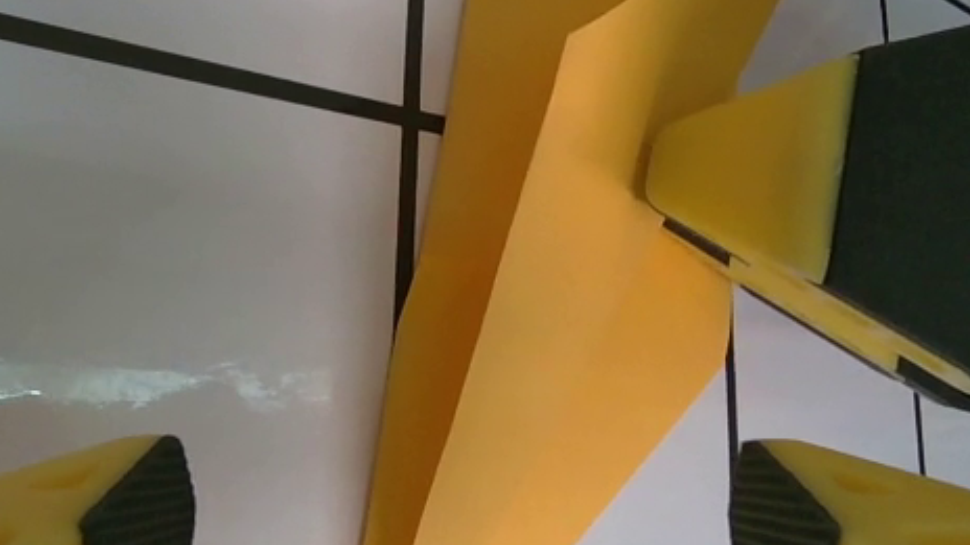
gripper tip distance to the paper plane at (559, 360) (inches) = 2.8
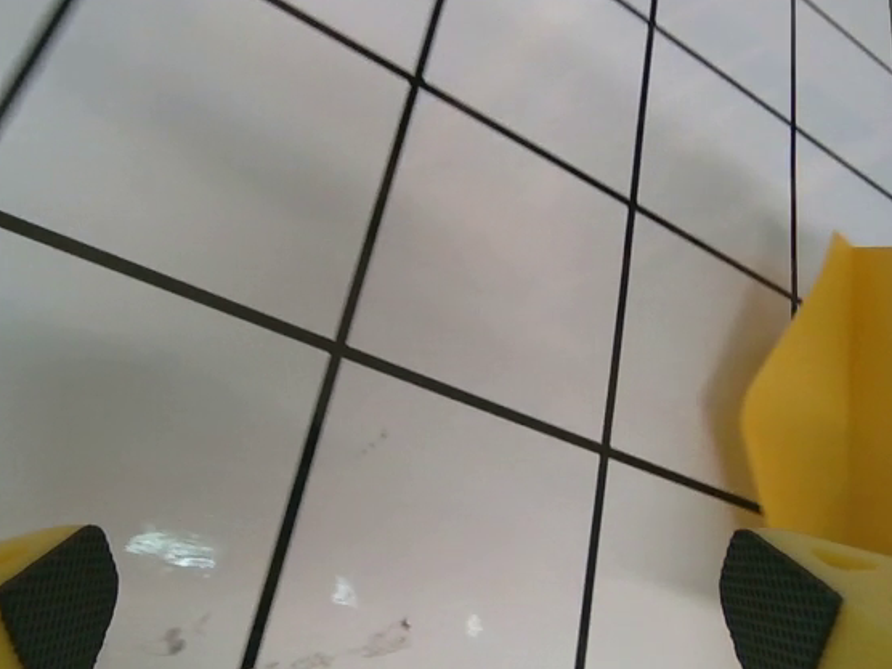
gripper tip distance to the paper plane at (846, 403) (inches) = 9.4
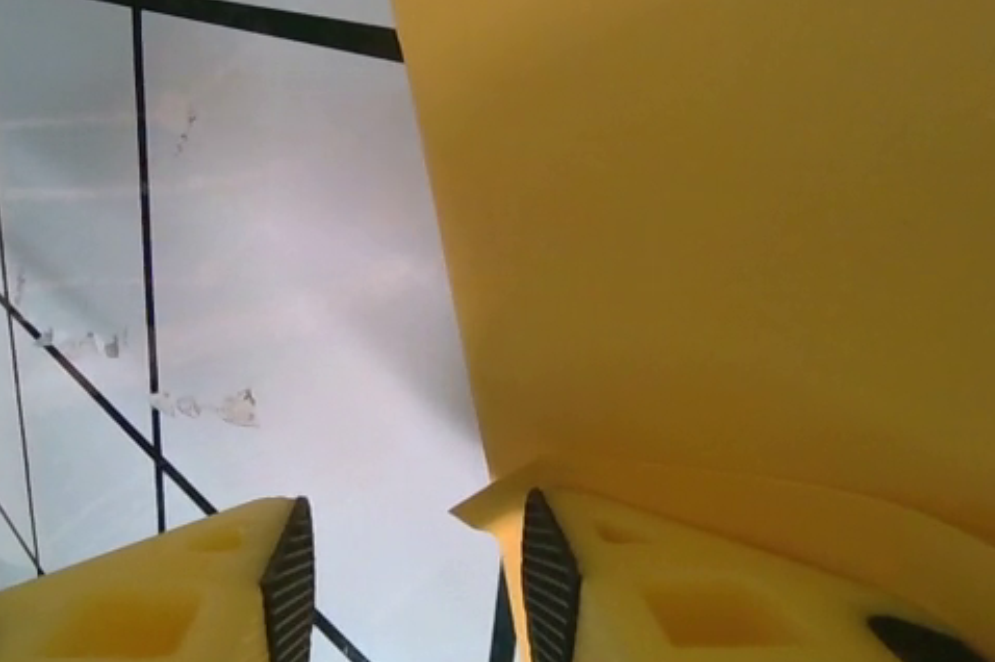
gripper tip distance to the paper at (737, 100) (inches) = 2.3
